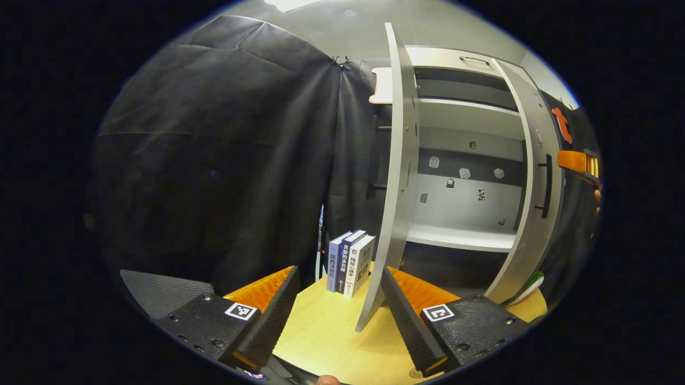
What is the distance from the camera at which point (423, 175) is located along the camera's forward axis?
646 mm

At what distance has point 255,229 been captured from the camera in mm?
538

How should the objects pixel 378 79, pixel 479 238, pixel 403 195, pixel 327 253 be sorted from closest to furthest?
pixel 403 195
pixel 479 238
pixel 378 79
pixel 327 253

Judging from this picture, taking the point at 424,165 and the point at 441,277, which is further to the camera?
the point at 424,165

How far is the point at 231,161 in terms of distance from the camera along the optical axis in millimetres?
435

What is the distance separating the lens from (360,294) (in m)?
0.58

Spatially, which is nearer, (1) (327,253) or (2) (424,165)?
(2) (424,165)

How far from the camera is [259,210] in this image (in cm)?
54.7

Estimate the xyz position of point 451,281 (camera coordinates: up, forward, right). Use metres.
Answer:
(-0.341, 0.430, 0.372)

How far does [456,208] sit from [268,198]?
28.27 inches

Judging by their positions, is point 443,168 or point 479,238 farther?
point 443,168

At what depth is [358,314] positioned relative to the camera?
45.7cm

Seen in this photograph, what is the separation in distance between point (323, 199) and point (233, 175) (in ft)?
1.57

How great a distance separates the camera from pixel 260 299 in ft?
0.26

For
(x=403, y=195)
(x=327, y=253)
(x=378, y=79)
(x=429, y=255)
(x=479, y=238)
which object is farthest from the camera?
(x=327, y=253)

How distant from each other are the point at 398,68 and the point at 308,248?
85.6 centimetres

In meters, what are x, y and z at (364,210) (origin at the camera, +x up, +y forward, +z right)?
(-0.106, 0.882, 0.113)

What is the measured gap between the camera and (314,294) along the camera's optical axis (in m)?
0.58

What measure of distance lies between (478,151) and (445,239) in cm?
42.8

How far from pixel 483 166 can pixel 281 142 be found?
78.9cm

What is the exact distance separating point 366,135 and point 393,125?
0.66 meters

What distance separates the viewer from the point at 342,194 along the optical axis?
2.829 ft

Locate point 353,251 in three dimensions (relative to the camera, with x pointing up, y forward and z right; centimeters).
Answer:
(-22.4, 54.5, 3.5)
